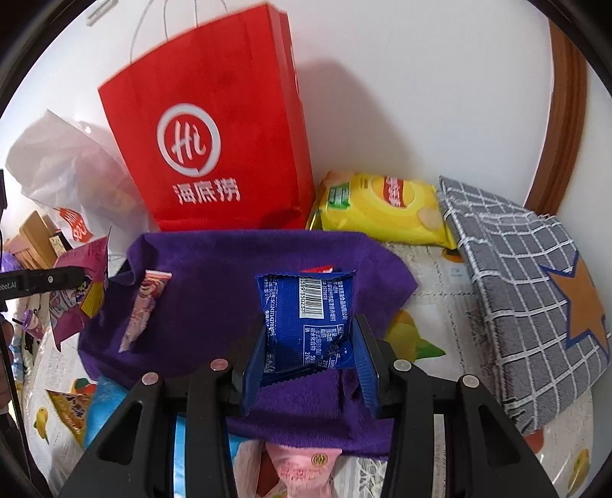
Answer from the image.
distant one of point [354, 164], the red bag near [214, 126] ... point [354, 164]
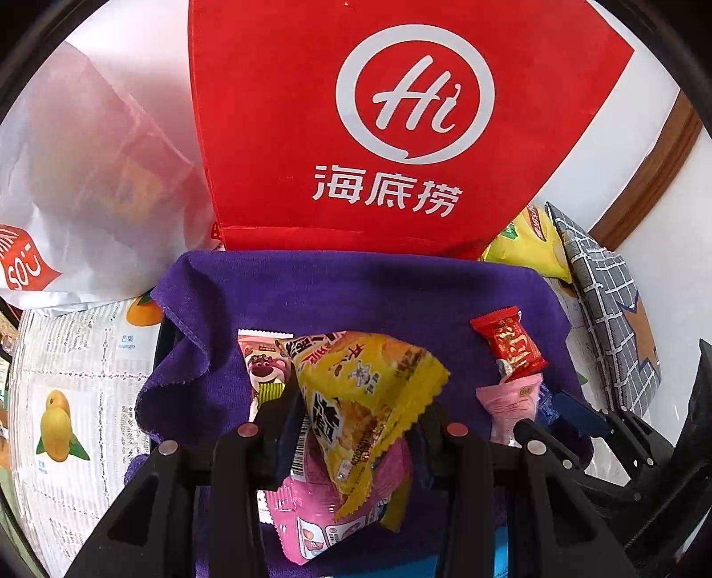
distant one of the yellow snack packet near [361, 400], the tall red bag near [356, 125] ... the tall red bag
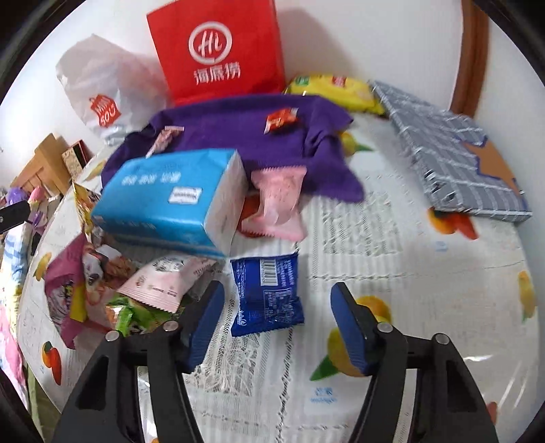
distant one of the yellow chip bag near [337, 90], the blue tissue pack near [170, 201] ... the yellow chip bag
